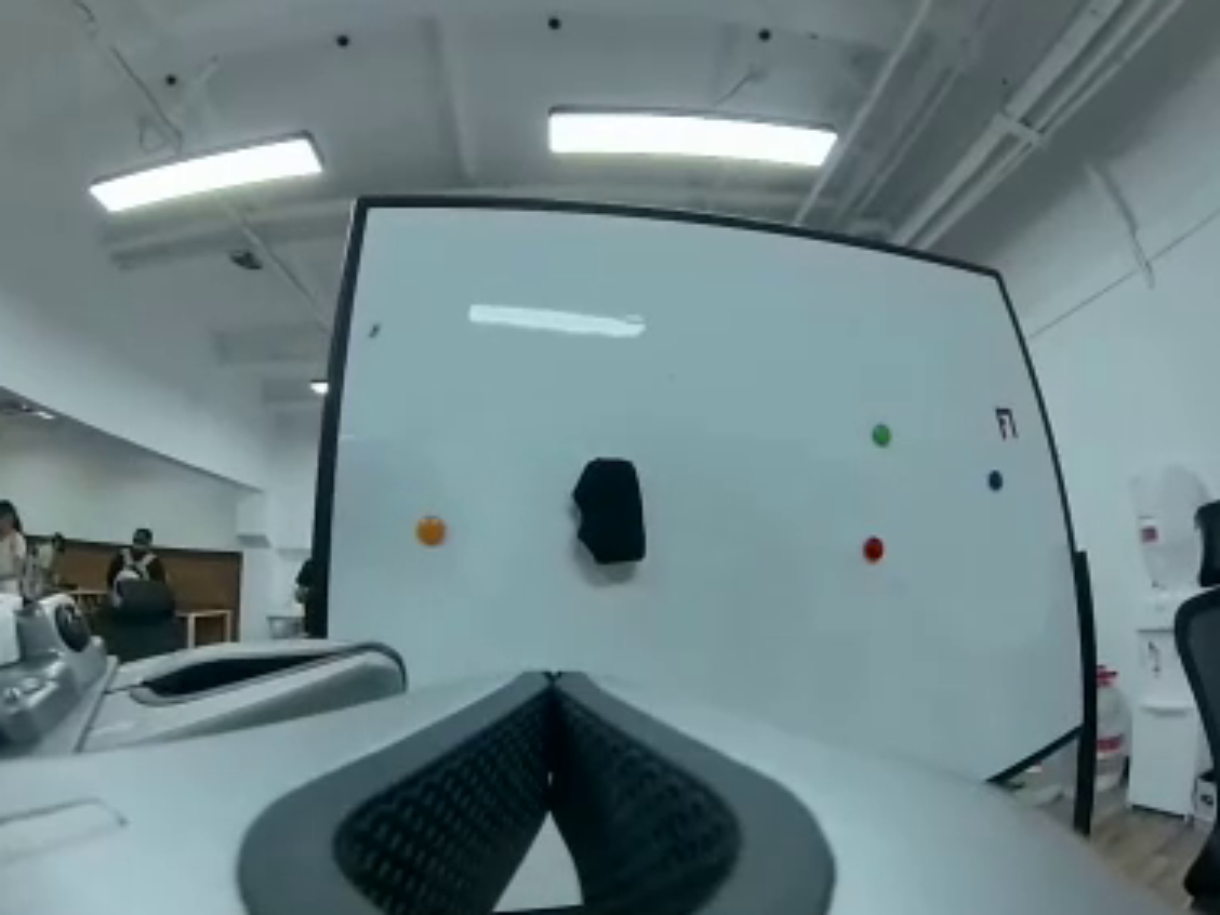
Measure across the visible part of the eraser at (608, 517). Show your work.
Actual size ≈ 11.4 cm
Opposite edges: (608, 459), (608, 566)
Size in pixels = 566 − 459 = 107 px
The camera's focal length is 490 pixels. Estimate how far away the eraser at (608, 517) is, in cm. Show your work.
Depth = focal length × actual size / size in pixels = 490 × 11.4 / 107 = 52.2 cm
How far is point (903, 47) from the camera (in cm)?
135.8
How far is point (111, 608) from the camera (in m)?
1.620
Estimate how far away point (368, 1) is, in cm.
183.9
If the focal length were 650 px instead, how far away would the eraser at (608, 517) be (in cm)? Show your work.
Depth = focal length × actual size / size in pixels = 650 × 11.4 / 107 = 69.3 cm
